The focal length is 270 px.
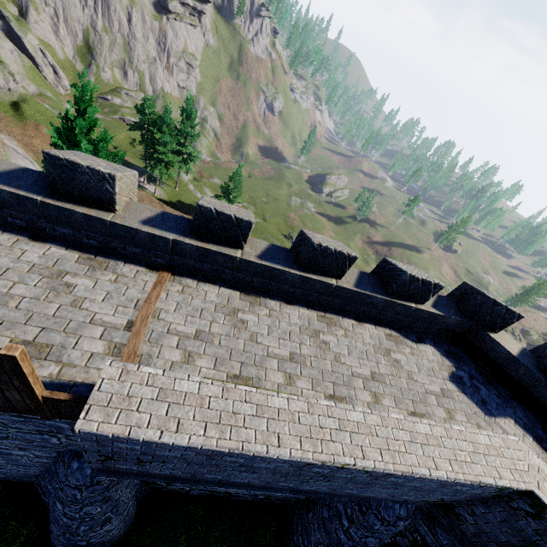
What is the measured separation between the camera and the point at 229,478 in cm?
531

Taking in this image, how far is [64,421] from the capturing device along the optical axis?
470cm

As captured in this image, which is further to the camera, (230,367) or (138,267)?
(138,267)

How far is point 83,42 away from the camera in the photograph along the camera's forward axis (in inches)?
2286

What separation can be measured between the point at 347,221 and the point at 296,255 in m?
73.8

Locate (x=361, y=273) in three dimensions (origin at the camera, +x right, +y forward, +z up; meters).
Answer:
(2.63, 8.22, 0.01)

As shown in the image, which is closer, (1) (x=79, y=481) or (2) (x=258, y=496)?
(1) (x=79, y=481)

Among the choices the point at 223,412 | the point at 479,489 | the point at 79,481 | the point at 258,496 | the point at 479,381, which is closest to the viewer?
the point at 223,412

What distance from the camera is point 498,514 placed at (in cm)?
593

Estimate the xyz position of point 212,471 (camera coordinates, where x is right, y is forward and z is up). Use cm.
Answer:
(-110, 492, -356)

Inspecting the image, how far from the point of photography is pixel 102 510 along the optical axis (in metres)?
6.84

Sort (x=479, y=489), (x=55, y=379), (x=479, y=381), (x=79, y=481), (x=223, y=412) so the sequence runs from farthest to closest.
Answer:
(x=479, y=381)
(x=79, y=481)
(x=479, y=489)
(x=55, y=379)
(x=223, y=412)

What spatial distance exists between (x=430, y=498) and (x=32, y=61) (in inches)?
3063

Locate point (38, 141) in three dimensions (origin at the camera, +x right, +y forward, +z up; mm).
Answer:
(-29595, 34500, 16657)

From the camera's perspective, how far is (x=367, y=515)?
26.5 feet

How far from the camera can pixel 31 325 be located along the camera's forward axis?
5.00 metres

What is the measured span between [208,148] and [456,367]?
78671 millimetres

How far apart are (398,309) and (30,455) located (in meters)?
10.1

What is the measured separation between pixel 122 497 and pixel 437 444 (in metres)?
7.95

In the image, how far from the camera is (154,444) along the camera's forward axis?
12.5ft

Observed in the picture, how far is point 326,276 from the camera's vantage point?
7.48m

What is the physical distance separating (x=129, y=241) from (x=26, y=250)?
2.06 m
